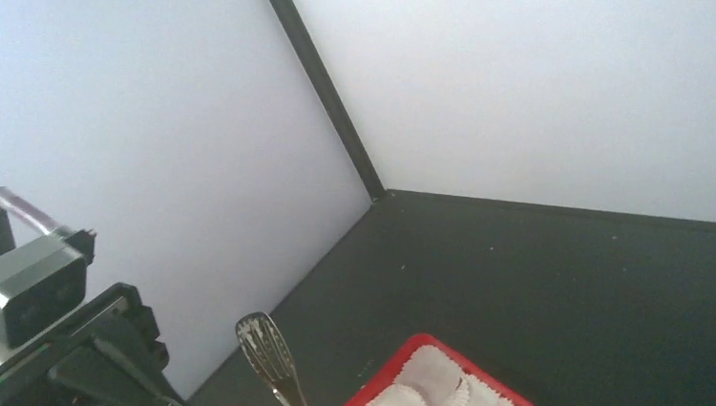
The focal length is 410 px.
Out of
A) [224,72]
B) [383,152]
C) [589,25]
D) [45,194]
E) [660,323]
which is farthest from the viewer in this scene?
[383,152]

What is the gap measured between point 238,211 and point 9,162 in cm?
34.4

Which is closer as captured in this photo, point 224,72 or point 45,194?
point 45,194

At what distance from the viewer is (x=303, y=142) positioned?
87.6 centimetres

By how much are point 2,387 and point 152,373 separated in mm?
65

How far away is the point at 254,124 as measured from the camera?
2.626ft

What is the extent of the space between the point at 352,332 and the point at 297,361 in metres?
0.098

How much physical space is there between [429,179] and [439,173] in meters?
0.038

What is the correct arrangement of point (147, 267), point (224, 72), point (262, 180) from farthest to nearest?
point (262, 180)
point (224, 72)
point (147, 267)

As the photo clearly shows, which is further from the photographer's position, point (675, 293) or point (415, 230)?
point (415, 230)

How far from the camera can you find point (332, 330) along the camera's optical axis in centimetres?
66.4

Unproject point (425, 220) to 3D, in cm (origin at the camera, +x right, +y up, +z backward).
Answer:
(13.0, -3.3, -79.5)

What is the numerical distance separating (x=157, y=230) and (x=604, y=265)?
2.261ft

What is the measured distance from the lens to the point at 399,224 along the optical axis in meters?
0.821

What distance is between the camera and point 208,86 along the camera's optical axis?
2.414 feet

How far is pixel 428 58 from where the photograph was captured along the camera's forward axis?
26.61 inches

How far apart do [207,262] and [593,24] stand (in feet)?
2.300

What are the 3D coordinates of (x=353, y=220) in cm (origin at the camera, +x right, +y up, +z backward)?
(-0.9, -4.1, -99.0)

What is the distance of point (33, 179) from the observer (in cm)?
58.9

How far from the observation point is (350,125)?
92.1cm

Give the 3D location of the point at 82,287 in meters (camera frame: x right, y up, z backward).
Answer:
(-0.151, -0.046, -0.226)

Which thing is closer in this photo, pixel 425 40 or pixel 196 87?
pixel 425 40

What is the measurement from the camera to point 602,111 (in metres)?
0.545
